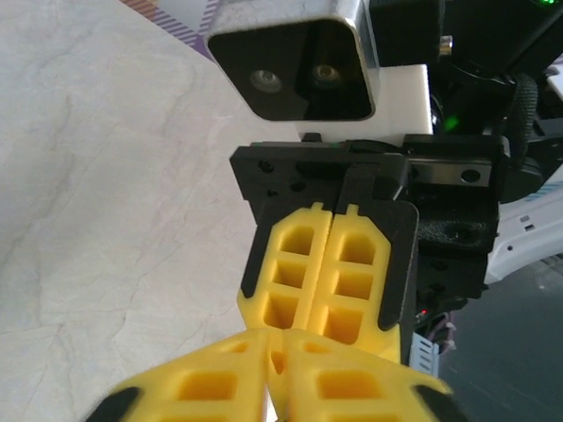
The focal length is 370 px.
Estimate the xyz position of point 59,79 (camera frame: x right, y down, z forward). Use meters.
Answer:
(-0.295, -0.174, 0.479)

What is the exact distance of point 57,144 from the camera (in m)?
0.429

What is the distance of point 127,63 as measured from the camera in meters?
0.549

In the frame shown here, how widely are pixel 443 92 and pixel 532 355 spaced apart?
60.7 centimetres

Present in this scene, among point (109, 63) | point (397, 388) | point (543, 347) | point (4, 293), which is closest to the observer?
point (397, 388)

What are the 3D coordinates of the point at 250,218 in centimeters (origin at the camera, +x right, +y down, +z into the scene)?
(-4.1, 1.0, 49.9)

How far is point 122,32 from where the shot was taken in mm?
580

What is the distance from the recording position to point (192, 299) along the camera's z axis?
0.404 m

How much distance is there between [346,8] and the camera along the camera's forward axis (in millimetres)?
85

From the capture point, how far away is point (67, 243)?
0.377m

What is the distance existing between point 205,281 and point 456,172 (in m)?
0.340

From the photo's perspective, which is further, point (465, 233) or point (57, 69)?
point (57, 69)

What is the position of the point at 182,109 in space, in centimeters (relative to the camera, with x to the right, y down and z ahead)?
(-14.8, -15.1, 55.0)

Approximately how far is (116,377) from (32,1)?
0.547 meters

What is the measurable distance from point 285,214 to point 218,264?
326mm

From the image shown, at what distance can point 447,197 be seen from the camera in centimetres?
14.3

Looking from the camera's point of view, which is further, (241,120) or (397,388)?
(241,120)

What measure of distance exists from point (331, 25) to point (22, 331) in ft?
1.207

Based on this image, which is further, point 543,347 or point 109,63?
point 543,347

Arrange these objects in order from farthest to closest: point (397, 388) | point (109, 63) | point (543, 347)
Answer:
point (543, 347) > point (109, 63) > point (397, 388)

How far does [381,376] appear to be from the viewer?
6.7 centimetres

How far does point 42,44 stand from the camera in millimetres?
497

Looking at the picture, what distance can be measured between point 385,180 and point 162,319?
0.325 m
